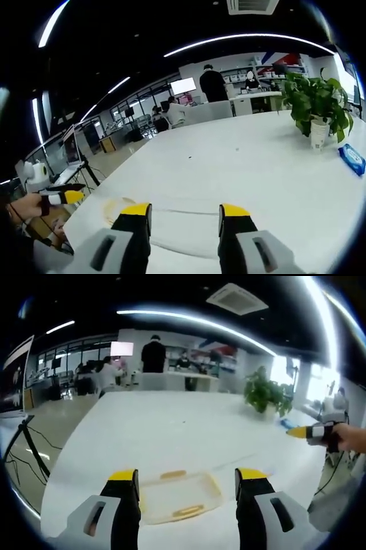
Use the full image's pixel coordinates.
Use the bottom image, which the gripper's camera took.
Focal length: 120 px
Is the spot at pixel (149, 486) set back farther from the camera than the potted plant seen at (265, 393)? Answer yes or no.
No.

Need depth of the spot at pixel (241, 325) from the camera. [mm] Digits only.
2509

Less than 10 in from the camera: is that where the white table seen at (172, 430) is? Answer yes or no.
No.

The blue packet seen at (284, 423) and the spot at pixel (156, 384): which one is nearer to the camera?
blue packet seen at (284, 423)

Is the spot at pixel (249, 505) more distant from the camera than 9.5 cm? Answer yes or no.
No.

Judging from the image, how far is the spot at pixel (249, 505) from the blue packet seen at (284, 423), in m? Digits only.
0.880

